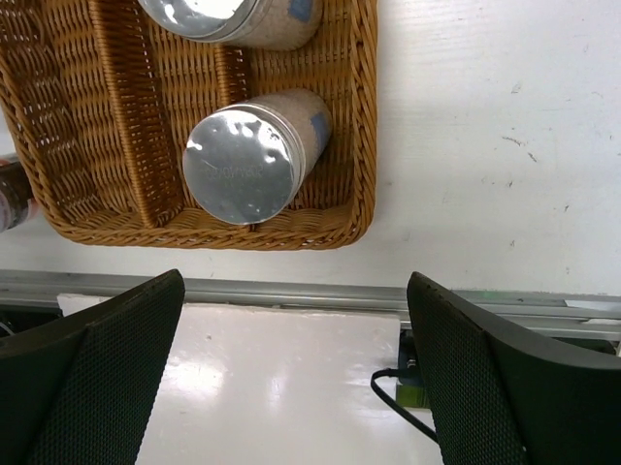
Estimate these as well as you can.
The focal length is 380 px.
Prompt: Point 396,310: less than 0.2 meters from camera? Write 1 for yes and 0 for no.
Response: 0

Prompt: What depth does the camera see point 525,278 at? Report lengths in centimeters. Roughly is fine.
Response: 35

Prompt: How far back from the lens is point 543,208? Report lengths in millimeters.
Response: 319

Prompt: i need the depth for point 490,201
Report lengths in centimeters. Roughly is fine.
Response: 33

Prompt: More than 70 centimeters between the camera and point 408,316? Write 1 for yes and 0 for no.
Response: 0

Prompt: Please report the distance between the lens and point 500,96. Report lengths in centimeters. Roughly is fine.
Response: 29

